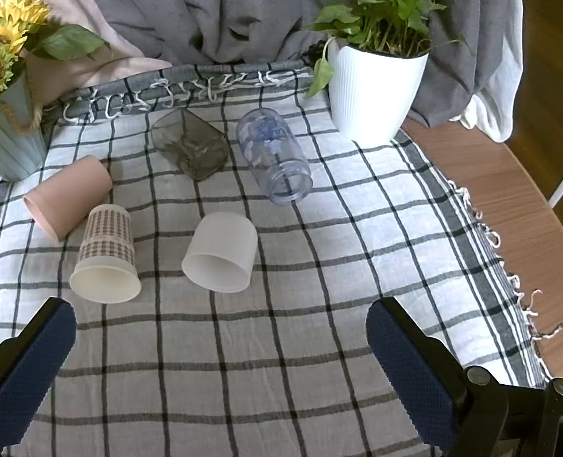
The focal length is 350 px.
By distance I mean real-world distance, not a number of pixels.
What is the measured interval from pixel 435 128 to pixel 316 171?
9.92 inches

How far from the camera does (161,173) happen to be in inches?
18.37

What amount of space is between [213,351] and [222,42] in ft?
1.585

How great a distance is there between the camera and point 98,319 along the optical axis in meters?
0.339

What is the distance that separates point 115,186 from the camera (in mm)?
451

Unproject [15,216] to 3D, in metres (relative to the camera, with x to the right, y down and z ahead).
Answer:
(-0.384, -0.010, 0.410)

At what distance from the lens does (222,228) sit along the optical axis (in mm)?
344

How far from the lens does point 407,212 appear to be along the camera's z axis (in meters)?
0.440

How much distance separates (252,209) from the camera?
0.437 m

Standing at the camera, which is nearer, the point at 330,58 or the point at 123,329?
the point at 123,329

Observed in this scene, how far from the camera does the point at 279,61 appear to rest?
0.567 metres

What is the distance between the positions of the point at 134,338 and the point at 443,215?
1.319 feet

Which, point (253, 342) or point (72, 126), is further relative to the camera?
point (72, 126)

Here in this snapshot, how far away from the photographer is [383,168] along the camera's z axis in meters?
0.484

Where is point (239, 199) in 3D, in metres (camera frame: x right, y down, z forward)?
(-0.054, -0.037, 0.446)

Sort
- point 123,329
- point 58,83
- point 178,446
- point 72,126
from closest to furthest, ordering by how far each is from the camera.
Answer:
point 178,446, point 123,329, point 58,83, point 72,126

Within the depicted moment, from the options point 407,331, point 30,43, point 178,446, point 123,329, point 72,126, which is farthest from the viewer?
point 72,126

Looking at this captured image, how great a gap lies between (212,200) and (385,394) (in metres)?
0.307

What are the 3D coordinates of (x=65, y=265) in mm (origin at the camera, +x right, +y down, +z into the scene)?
(-259, 50, 371)

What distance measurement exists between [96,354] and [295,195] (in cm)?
29.2

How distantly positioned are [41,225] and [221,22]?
0.420m

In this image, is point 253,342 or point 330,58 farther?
point 330,58

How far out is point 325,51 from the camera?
0.413 m
